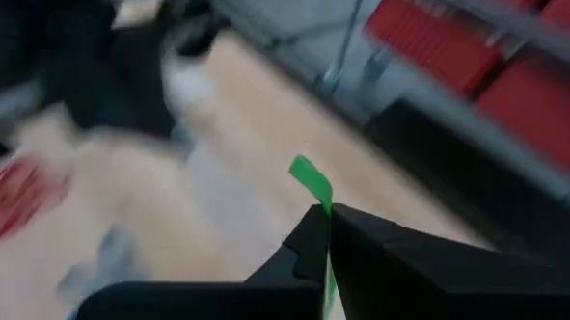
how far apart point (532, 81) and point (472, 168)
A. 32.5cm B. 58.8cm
B
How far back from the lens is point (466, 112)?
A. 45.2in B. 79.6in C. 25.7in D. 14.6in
A
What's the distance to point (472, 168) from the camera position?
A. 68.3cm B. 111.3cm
A
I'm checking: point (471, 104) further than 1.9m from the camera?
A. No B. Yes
A
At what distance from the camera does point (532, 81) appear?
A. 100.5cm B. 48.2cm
A
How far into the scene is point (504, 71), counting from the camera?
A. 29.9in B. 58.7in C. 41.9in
C
